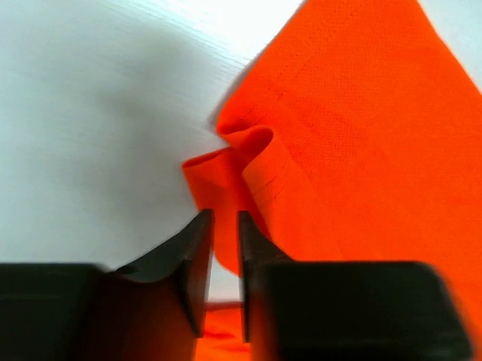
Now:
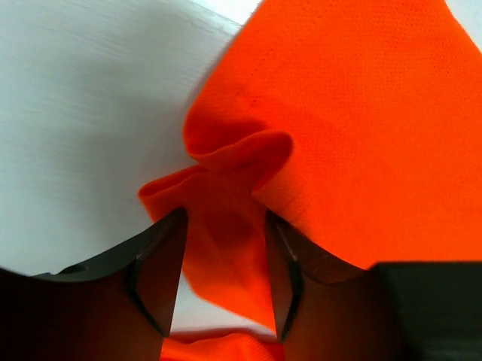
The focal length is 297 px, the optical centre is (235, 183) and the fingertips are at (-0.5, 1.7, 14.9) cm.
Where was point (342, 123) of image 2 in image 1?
[348, 116]
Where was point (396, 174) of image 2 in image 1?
[392, 163]
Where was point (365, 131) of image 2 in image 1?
[367, 123]
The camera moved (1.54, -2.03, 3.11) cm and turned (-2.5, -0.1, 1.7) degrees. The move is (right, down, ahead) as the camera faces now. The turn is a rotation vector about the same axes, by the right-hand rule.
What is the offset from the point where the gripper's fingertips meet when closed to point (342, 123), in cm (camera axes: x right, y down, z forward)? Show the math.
In image 1: (348, 116)
Lens distortion: small
Corrected for the turn = (348, 116) rotated by (2.5, 0.1, -1.7) degrees = (348, 99)
Shift in y = 99 - 123 = -24 px
Pixels from centre = 99 - 183 = -84 px
Depth = (focal length * move down - pixels from centre * move ahead) / shift = (297 * (-2.03) - (-84) * 3.11) / (-24) = (-602.91 - (-261.24)) / (-24) = -341.67 / (-24) = 14.2 cm
Right of the camera = (x - centre x) * depth / focal length = (342 - 235) * 14.2 / 297 = 5.1 cm
Down from the camera = (y - centre y) * depth / focal length = (123 - 183) * 14.2 / 297 = -2.9 cm
From the fingertips = (right, down, depth) - fingertips = (5.1, -2.9, 14.2) - (-0.5, 1.7, 14.9) = (5.6, -4.6, -0.7) cm
Between the fingers? no
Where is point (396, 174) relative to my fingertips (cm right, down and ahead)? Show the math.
In image 1: (392, 163)
Lens distortion: small
Corrected for the turn = (392, 163) rotated by (2.5, 0.1, -1.7) degrees = (392, 145)
Shift in y = 145 - 174 = -29 px
Pixels from centre = 145 - 183 = -38 px
Depth = (focal length * move down - pixels from centre * move ahead) / shift = (297 * (-2.03) - (-38) * 3.11) / (-29) = (-602.91 - (-118.18)) / (-29) = -484.73 / (-29) = 16.7 cm
Right of the camera = (x - centre x) * depth / focal length = (396 - 235) * 16.7 / 297 = 9.1 cm
Down from the camera = (y - centre y) * depth / focal length = (174 - 183) * 16.7 / 297 = -0.5 cm
From the fingertips = (right, down, depth) - fingertips = (9.1, -0.5, 16.7) - (-0.5, 1.7, 14.9) = (9.6, -2.2, 1.8) cm
Between the fingers? no
